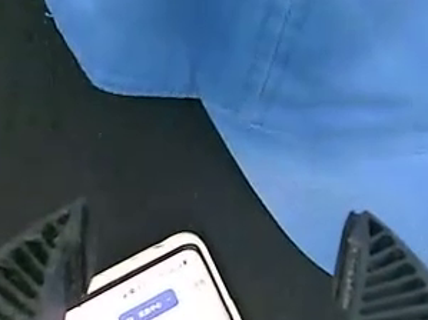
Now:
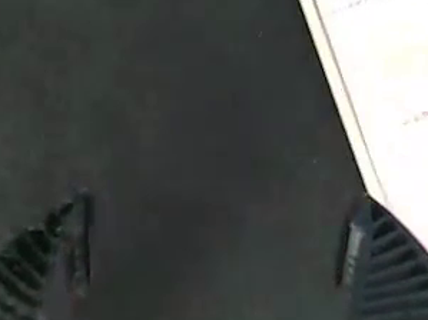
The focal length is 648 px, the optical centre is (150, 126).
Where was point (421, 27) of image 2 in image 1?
out of view
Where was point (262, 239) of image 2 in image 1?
out of view
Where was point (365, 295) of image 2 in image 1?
on the gripper
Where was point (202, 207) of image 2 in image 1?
out of view
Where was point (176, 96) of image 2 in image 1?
out of view
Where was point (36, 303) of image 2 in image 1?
on the gripper
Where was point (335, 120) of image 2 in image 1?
out of view
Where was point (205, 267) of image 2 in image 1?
out of view
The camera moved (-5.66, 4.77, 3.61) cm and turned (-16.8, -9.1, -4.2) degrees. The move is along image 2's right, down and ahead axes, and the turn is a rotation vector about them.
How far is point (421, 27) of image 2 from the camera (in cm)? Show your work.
Match in image 1: out of view, so can't triangulate
Estimated depth ≈ 21.2 cm
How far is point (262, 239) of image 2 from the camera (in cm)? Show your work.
Match in image 1: out of view, so can't triangulate
Estimated depth ≈ 24.2 cm
